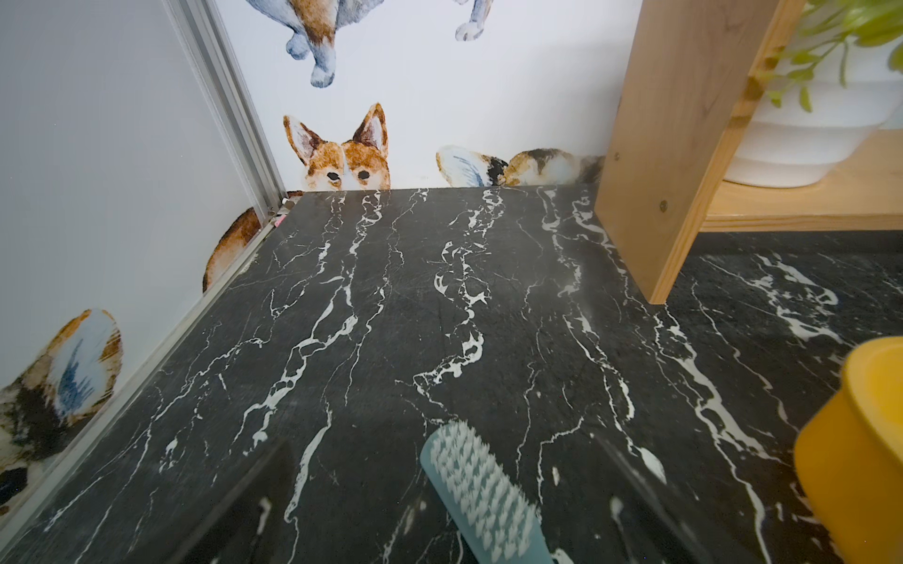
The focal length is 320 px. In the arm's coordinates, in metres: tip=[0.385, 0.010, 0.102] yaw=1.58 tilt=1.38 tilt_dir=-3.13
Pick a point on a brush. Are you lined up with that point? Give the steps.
Brush: at (496, 520)
Spot straight below the gripper: (451, 549)
Gap right in the picture ≈ 0.023 m
Gap up in the picture ≈ 0.009 m
Picture right, in the arm's axes = (cos(yaw), sin(yaw)) = (cos(1.58), sin(1.58)) = (-0.009, 1.000)
Picture up, in the arm's axes = (-sin(yaw), cos(yaw)) = (-1.000, -0.009)
Move = gap right * picture right + gap up * picture up = 0.023 * (-0.009, 1.000) + 0.009 * (-1.000, -0.009) = (-0.009, 0.023) m
Target = tip + move = (0.385, 0.010) + (-0.009, 0.023) = (0.376, 0.033) m
Distance to move = sqrt((-0.009)^2 + 0.023^2) = 0.025 m
Lined up (within 0.02 m)? 0.025 >= 0.02, so no
